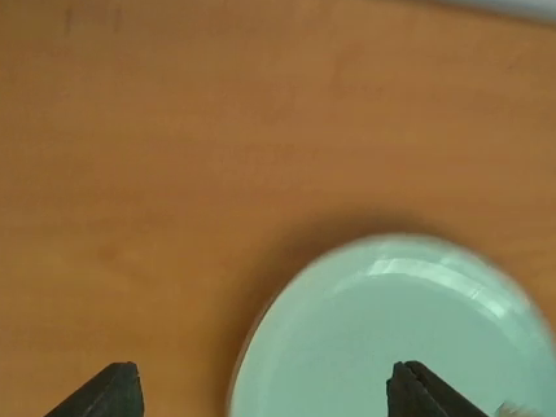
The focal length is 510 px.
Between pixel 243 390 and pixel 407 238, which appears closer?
pixel 243 390

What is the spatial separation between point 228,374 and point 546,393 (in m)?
0.188

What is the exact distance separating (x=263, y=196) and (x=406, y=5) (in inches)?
7.34

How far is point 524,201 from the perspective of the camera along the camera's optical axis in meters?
0.357

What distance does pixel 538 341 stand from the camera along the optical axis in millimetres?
308

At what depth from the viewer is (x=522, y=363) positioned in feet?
1.006

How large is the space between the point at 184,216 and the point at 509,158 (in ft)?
0.759

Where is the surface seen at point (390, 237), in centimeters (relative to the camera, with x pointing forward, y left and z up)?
(32.6, -7.1, -1.9)

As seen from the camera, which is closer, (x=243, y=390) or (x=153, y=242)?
(x=243, y=390)

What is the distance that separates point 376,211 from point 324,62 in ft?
0.355

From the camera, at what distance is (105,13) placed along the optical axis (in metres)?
0.321

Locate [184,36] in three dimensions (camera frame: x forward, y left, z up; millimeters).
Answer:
(330, 61, 113)

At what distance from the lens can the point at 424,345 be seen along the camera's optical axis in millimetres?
301

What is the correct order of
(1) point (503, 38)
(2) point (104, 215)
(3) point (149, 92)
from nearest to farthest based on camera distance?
1. (2) point (104, 215)
2. (3) point (149, 92)
3. (1) point (503, 38)

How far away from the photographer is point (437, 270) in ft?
1.009

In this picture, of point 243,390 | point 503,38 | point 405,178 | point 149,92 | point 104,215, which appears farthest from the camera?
point 503,38

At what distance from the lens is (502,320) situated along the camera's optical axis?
12.20 inches

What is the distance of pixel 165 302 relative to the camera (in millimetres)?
287

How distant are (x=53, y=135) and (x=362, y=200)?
19.4cm

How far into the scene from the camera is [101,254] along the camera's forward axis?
0.934 ft

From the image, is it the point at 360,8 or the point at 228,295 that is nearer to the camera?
the point at 228,295

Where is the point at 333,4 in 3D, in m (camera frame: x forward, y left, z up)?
(0.362, -0.040, 0.145)
